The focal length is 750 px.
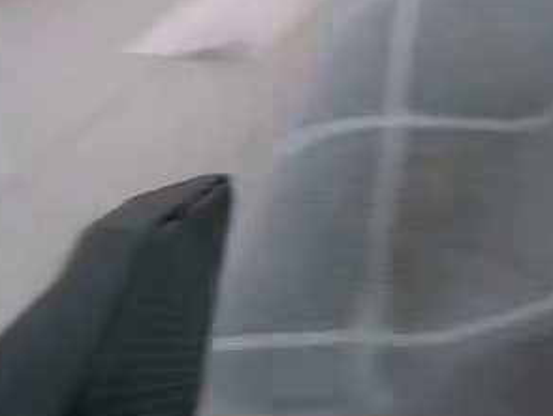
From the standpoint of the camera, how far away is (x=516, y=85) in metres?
0.11

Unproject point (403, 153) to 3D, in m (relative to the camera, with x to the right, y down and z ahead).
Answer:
(0.020, -0.008, 0.115)

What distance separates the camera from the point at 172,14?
29.0 cm

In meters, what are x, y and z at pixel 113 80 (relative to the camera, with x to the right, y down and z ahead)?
(-0.055, -0.045, 0.267)

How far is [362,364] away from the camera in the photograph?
0.318ft

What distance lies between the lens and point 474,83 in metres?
0.12

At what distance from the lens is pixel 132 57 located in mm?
274

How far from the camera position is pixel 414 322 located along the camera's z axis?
0.09 m

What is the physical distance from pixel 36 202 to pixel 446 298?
0.533 ft

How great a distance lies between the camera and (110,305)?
7.0 centimetres

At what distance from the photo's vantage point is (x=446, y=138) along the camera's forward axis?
0.368ft

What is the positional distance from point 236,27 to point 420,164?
169 millimetres

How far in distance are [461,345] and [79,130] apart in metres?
0.19

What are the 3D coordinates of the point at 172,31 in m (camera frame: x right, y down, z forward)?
(-0.038, -0.066, 0.279)

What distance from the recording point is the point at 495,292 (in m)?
0.09
